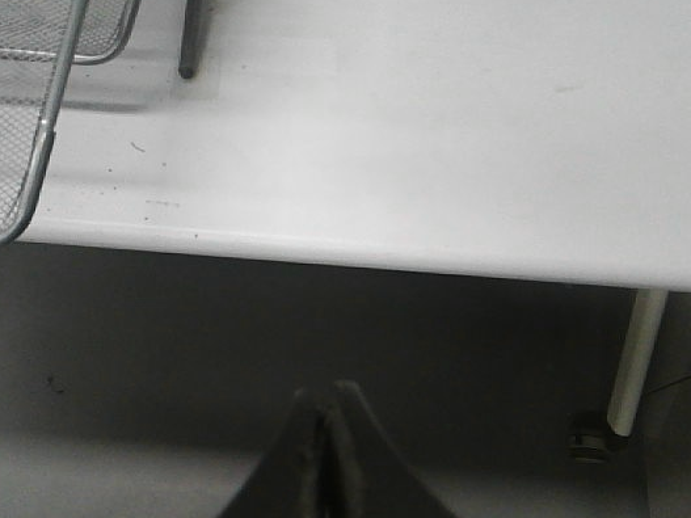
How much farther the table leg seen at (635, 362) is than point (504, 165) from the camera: 0.479 m.
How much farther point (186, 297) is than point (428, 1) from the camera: 0.659 m.
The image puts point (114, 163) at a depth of 0.392 m.
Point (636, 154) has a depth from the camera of 0.405 m.
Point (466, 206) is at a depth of 0.389 m.
